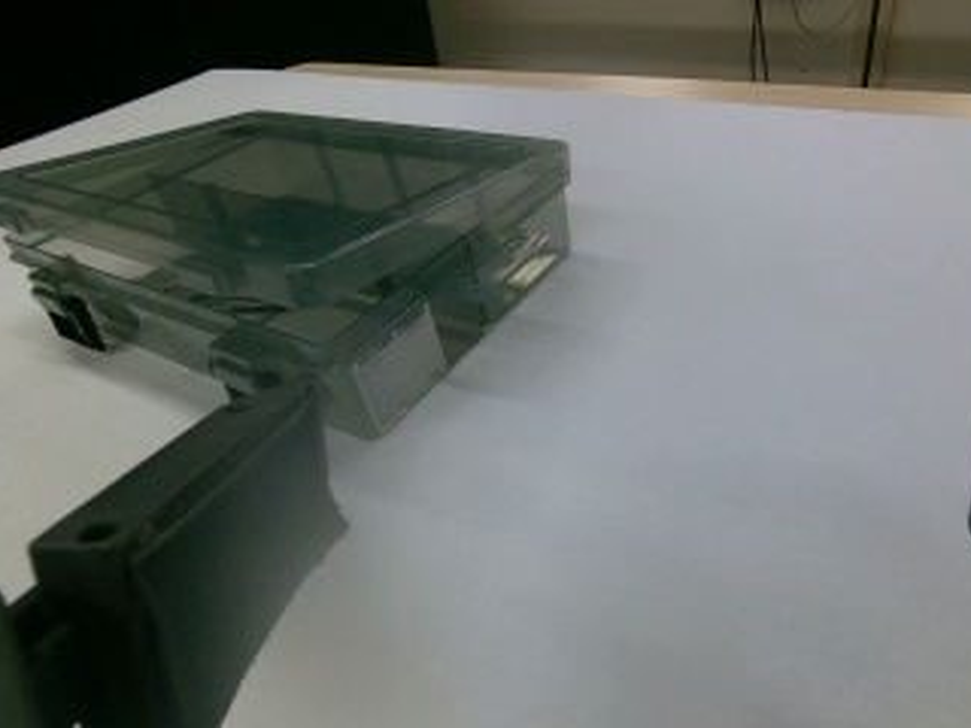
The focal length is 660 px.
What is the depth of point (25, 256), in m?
0.260
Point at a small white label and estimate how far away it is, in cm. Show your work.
Location: (399, 368)
Opposite edges: (365, 400), (436, 329)
Size in the image = √((436 - 365)² + (400 - 329)²) = 100 px
Physical size ≈ 3.3 cm
Distance from the camera = focal length · physical size / size in the image = 660 · 3.3 / 100 = 21.8 cm
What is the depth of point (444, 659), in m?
0.151
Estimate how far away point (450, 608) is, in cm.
16.2
